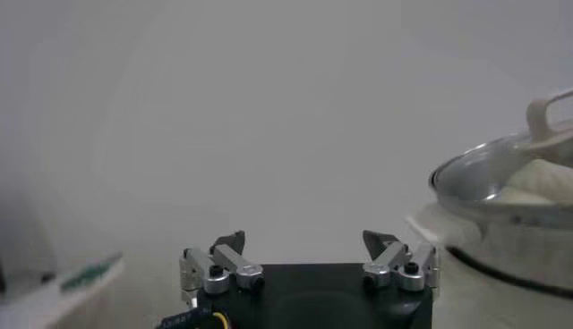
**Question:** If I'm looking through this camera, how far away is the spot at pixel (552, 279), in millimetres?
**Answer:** That's 214 millimetres.

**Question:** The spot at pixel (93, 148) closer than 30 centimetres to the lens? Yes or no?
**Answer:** No.

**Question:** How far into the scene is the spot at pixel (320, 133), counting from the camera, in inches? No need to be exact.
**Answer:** 23 inches or so.

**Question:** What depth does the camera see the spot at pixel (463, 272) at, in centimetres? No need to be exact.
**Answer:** 28 centimetres from the camera.

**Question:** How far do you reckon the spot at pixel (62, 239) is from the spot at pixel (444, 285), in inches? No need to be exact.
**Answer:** Somewhere around 29 inches.

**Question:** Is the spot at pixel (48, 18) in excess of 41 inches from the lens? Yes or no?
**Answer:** No.

